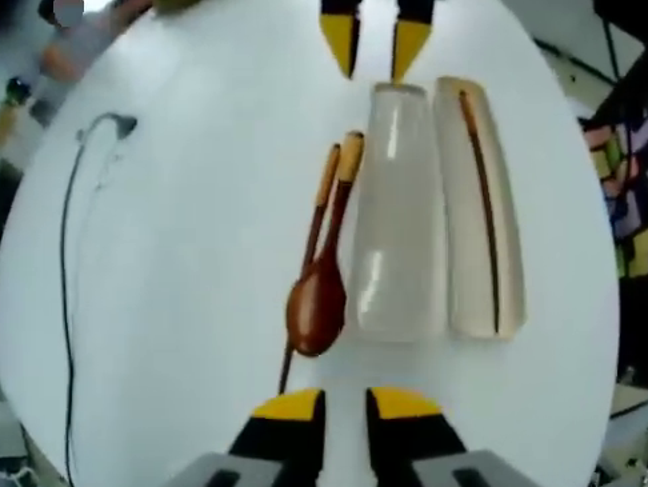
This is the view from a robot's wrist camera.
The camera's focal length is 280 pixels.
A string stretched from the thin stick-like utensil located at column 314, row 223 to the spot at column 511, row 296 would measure 15.8 centimeters.
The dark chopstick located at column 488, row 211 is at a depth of 19.3 centimeters.
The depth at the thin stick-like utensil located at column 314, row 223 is 20.7 centimeters.
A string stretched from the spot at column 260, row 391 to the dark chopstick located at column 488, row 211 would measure 22.1 centimeters.
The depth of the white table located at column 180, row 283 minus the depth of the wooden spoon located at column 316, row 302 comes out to 3.3 centimeters.
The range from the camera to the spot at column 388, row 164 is 22.0 centimeters.
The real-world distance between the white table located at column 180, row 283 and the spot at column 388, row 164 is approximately 19.9 centimeters.
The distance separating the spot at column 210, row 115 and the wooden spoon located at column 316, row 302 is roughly 24.5 centimeters.
